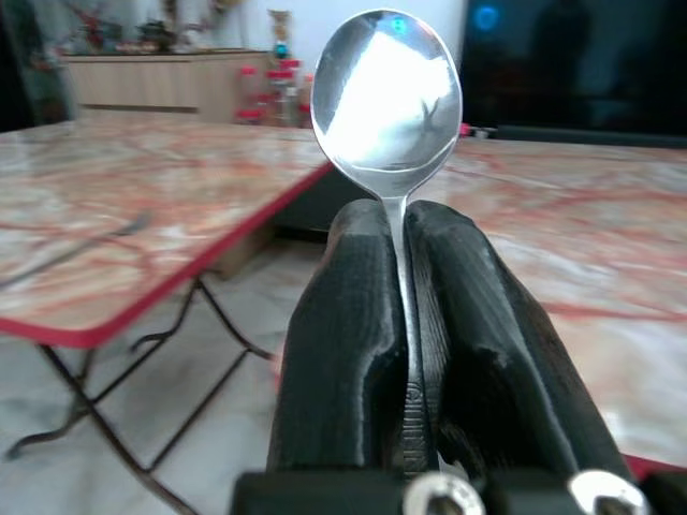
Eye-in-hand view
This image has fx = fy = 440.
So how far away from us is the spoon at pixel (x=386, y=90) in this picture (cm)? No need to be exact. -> 11 cm.
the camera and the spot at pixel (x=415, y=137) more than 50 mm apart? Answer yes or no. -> Yes.
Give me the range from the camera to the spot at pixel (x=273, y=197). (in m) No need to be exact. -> 0.59 m.
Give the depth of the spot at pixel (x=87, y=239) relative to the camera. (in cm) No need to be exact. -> 46 cm.
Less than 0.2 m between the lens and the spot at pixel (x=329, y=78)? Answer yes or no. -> Yes.
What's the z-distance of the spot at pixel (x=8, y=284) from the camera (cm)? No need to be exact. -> 37 cm.
